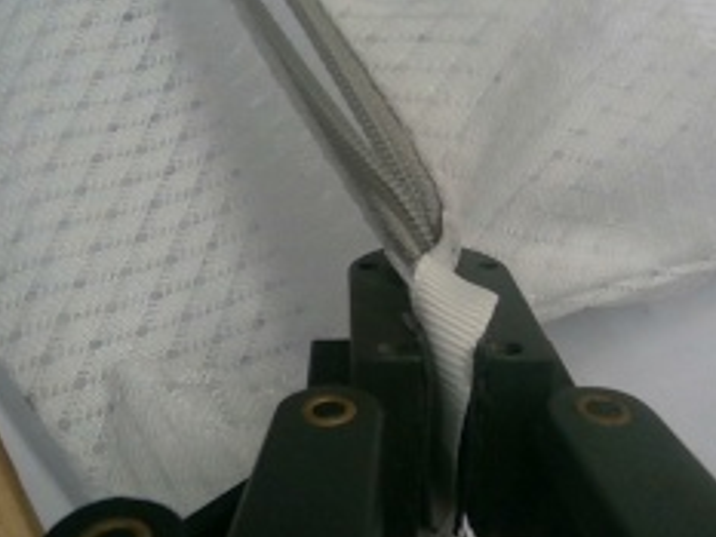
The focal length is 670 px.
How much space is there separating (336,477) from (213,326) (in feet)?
0.263

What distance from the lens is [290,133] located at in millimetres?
153

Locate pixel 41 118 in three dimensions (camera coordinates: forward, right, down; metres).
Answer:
(0.146, -0.069, -0.033)

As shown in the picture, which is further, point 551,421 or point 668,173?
point 668,173

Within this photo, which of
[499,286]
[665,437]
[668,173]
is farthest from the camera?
[668,173]

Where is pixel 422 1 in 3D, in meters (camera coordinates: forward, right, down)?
(0.178, 0.017, -0.071)

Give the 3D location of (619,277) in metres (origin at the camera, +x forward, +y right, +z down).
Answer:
(0.152, 0.060, 0.002)

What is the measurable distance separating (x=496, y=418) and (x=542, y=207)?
95 millimetres

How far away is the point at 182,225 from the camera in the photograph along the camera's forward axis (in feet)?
0.471

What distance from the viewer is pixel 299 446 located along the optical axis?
2.57 inches

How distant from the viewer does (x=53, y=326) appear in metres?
0.125

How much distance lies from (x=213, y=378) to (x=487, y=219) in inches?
2.82

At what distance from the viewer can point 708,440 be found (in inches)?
5.66

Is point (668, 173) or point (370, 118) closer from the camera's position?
point (370, 118)

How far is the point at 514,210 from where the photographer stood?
158 mm

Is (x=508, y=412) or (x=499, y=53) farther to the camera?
(x=499, y=53)

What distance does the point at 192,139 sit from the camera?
6.01 inches

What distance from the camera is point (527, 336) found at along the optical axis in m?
0.079

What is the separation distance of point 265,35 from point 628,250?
0.098 m

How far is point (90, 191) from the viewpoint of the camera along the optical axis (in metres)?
0.140

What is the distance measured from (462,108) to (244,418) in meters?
0.089

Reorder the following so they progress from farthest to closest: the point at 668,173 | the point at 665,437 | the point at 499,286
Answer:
the point at 668,173 > the point at 499,286 > the point at 665,437

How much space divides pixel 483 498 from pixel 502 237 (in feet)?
0.286
